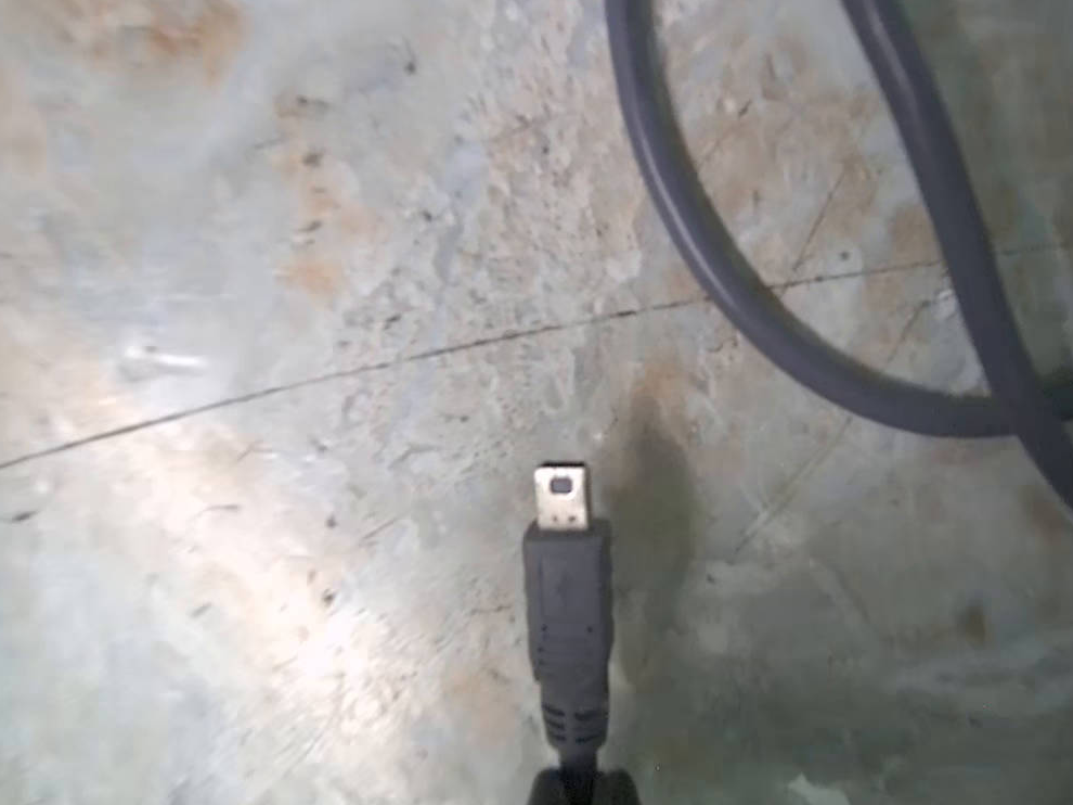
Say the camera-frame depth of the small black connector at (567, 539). 86 mm
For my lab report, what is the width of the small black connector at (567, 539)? 10 mm
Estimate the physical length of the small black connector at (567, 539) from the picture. 36 mm
